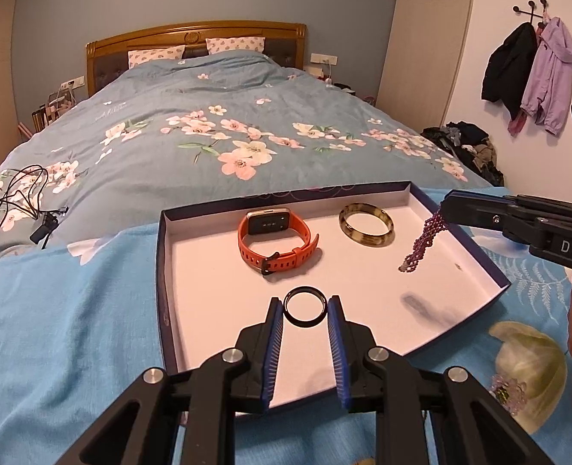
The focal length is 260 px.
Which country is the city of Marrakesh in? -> Morocco
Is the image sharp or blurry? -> Mostly sharp and evenly lit
Which one is closer up, the orange watch at (277, 240) or the bed at (215, 102)? -> The orange watch
Give me the depth of the tray at (163, 287). -> ~0.177 metres
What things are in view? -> A bed with floral bedding and pillows, a white tray with a dark rim, an orange watch, a gold-coloured bangle, a dark ring, a beaded strand, black grippers, cables and hanging clothes.
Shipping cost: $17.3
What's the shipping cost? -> $17.3
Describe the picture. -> In a bedroom, black grippers hold a dark ring and a beaded strand over a white tray containing a watch and a bangle, with a large bed behind.
